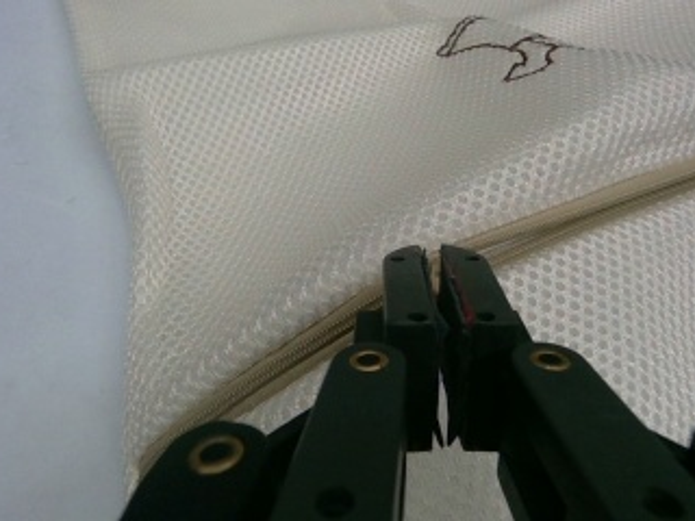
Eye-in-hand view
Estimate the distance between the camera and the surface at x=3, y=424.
Approximately 158 millimeters.
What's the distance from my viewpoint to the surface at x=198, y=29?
About 271 millimeters from the camera.
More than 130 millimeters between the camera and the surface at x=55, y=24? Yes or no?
Yes.
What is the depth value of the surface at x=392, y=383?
Maybe 67 millimeters.
